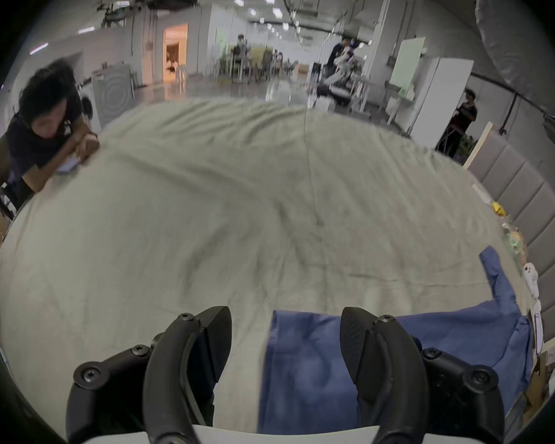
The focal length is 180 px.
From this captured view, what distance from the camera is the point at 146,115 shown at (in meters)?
0.51

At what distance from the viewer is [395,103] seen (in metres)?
2.88

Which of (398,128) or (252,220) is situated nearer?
(252,220)

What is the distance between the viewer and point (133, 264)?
0.531 ft

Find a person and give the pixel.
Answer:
(44, 131)

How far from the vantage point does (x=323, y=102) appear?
2484 millimetres

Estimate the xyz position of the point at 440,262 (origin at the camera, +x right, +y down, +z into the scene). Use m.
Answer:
(0.264, 0.065, 0.215)

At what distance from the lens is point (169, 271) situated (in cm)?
16.6

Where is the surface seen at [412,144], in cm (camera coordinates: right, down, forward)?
(60.8, -36.2, 64.0)

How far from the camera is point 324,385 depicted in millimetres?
111

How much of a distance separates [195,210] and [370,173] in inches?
13.51

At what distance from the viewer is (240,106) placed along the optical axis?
572 millimetres

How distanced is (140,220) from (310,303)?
233mm

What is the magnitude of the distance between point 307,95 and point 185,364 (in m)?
4.46

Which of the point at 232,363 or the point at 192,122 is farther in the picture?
the point at 192,122

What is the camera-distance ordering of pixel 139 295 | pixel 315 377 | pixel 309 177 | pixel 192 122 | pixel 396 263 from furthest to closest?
pixel 192 122
pixel 309 177
pixel 396 263
pixel 139 295
pixel 315 377

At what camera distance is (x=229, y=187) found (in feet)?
0.86

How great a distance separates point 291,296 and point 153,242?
16.8 centimetres
